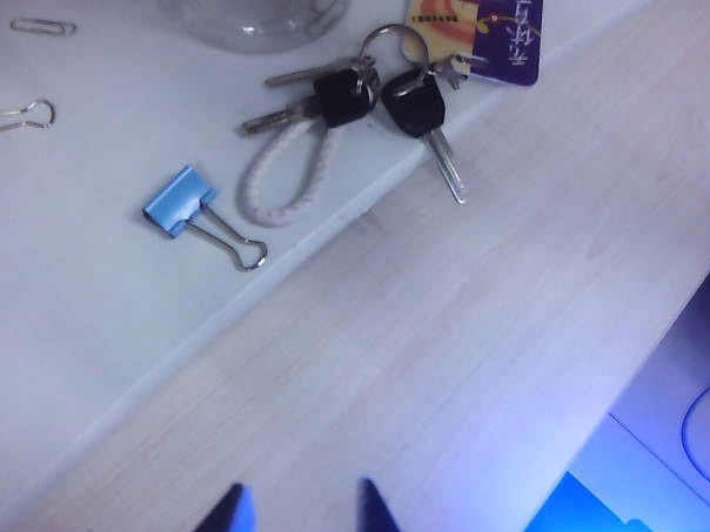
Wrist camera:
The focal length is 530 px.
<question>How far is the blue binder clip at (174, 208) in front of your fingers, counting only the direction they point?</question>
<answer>~12.9 cm</answer>
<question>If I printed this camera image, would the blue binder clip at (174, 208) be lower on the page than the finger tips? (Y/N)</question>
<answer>N</answer>
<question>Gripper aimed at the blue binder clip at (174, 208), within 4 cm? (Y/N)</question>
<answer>N</answer>
